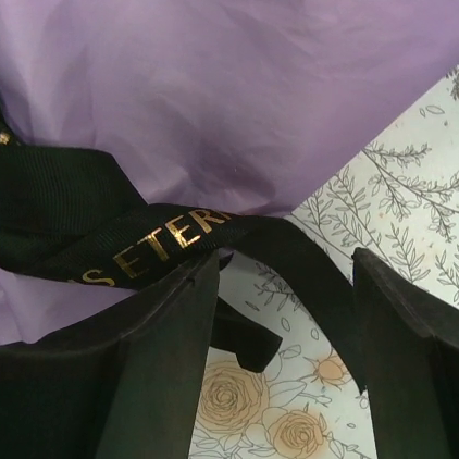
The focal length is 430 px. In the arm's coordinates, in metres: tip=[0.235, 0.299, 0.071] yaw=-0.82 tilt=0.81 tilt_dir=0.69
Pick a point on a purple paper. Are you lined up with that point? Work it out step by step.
Purple paper: pixel (234, 66)
Going straight down, the gripper lands at: (279, 239)
Error right in the picture ~ -0.016 m
Error up in the picture ~ 0.061 m
Picture right, in the arm's axes = (cos(yaw), sin(yaw)) = (cos(-0.82), sin(-0.82)) = (0.682, -0.731)
Picture up, in the arm's axes = (-sin(yaw), cos(yaw)) = (0.731, 0.682)
Move = error right * picture right + error up * picture up = -0.016 * (0.682, -0.731) + 0.061 * (0.731, 0.682) = (0.034, 0.053) m
Goal = tip + move = (0.235, 0.299) + (0.034, 0.053) = (0.269, 0.352) m
Length of the move = sqrt(0.034**2 + 0.053**2) = 0.063 m
Lined up (within 0.02 m)? 0.063 >= 0.02, so no
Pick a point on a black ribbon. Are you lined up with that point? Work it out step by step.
Black ribbon: pixel (57, 213)
Going straight down, the gripper lands at: (279, 239)
Error right in the picture ~ -0.064 m
Error up in the picture ~ 0.018 m
Picture right, in the arm's axes = (cos(yaw), sin(yaw)) = (cos(-0.82), sin(-0.82)) = (0.682, -0.731)
Picture up, in the arm's axes = (-sin(yaw), cos(yaw)) = (0.731, 0.682)
Move = error right * picture right + error up * picture up = -0.064 * (0.682, -0.731) + 0.018 * (0.731, 0.682) = (-0.030, 0.059) m
Goal = tip + move = (0.235, 0.299) + (-0.030, 0.059) = (0.205, 0.358) m
Length of the move = sqrt((-0.030)**2 + 0.059**2) = 0.066 m
Lined up (within 0.02 m)? 0.066 >= 0.02, so no
